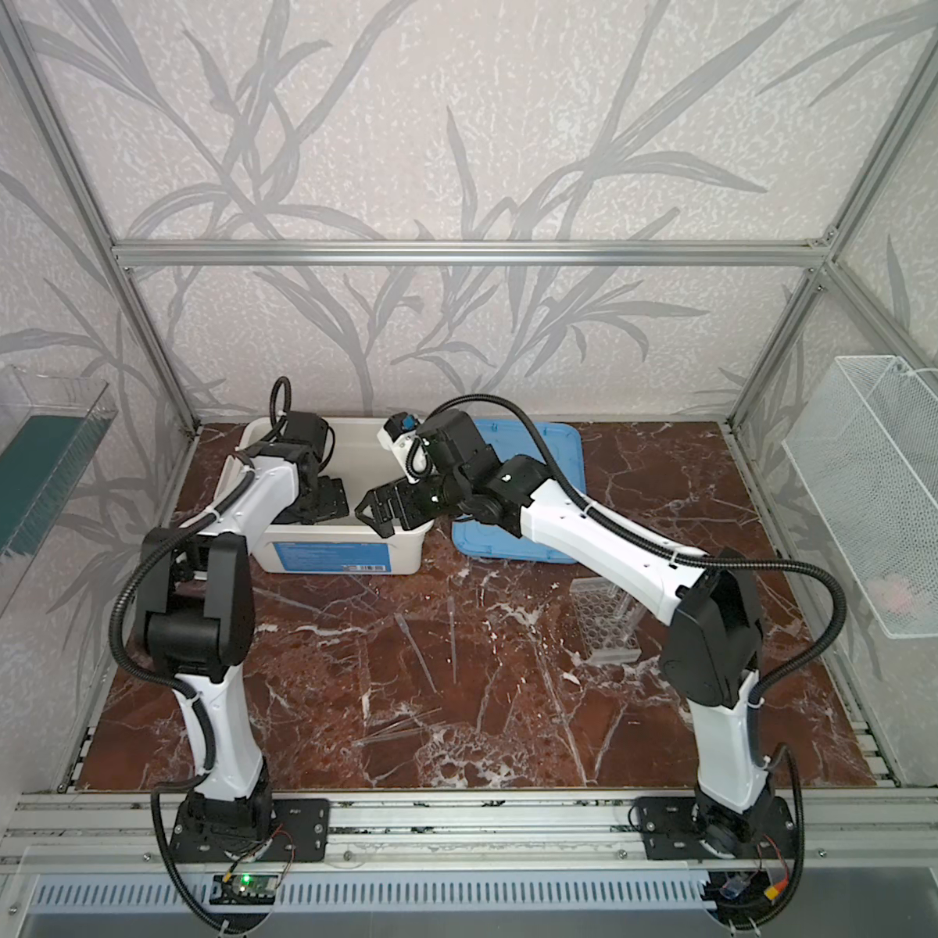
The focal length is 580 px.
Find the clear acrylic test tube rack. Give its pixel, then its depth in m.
(596, 602), 0.940 m
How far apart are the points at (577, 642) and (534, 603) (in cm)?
9.3
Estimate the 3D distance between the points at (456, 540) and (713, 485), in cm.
53.1
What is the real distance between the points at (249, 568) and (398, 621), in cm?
43.1
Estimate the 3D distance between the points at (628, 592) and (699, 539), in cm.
58.0
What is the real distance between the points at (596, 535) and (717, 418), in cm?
87.3
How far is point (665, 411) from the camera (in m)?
1.281
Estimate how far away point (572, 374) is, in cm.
120.6
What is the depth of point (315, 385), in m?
1.218
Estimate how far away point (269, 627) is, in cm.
93.8
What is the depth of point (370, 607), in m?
0.960
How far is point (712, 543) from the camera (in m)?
1.048
